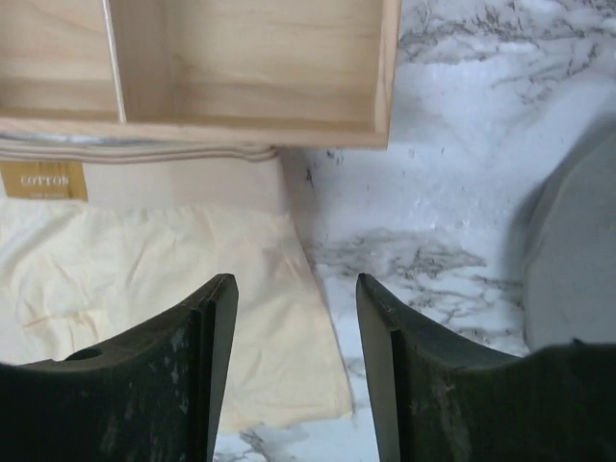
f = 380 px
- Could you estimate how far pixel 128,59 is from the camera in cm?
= 15.9
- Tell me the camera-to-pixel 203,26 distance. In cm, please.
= 18.5
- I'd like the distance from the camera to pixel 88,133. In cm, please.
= 16.6
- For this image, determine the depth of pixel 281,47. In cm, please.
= 18.4
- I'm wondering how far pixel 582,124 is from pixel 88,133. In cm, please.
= 23.0
